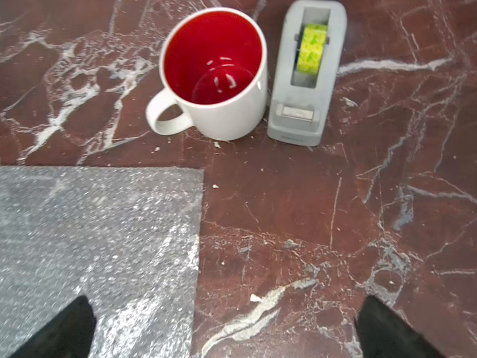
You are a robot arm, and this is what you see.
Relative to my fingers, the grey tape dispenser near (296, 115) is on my right.
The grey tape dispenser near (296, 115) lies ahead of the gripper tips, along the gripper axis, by 156 mm.
